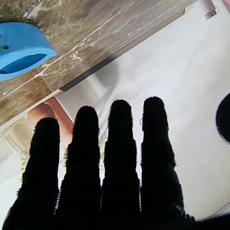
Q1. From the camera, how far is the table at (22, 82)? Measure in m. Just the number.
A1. 0.279

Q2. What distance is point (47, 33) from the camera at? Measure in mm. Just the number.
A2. 197

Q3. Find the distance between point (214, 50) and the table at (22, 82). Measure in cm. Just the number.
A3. 62.1

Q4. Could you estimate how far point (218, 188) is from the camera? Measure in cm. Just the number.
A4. 59.4

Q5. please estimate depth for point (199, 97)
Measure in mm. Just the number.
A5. 599

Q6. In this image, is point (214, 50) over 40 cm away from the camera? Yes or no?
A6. Yes

